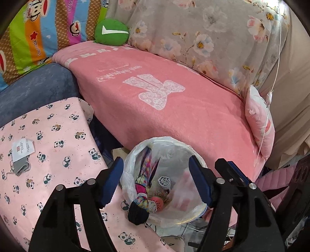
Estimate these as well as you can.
> For this image, determine the depth of the point at 223,166. Tell me briefly.
Estimated at 134 mm.
> How far does the point at 180,131 lie from the point of view of this shot? Tell me briefly.
Its depth is about 374 mm.
> Roughly how far is the point at 152,103 from the pink blanket located at 174,100 in the actual scene? Tell me briefly.
Close to 106 mm.
> distance camera the point at 252,141
Tell me briefly.
I'd say 529 mm.
> Let me know the depth of the green check-mark cushion located at 111,32. Tell me briefly.
Close to 810 mm.
